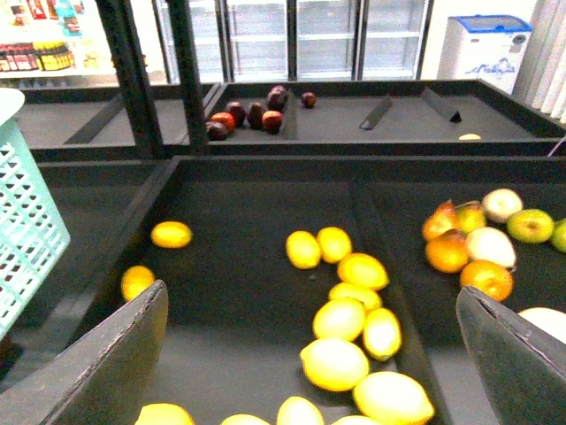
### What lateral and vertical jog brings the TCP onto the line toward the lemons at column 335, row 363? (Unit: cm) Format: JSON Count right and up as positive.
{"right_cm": 6.0, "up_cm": -32.9}

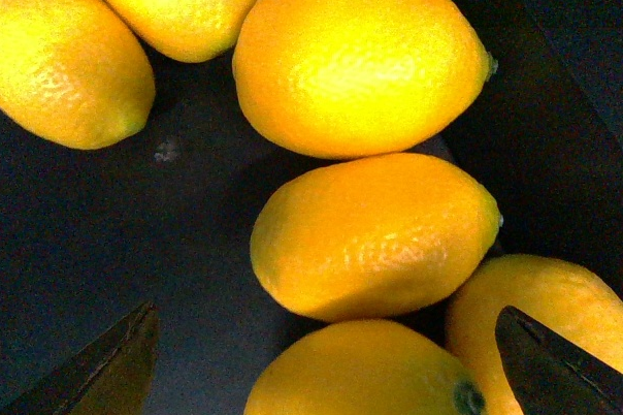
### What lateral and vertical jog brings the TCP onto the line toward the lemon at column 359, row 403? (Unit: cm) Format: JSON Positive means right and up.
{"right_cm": 0.8, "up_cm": -1.5}

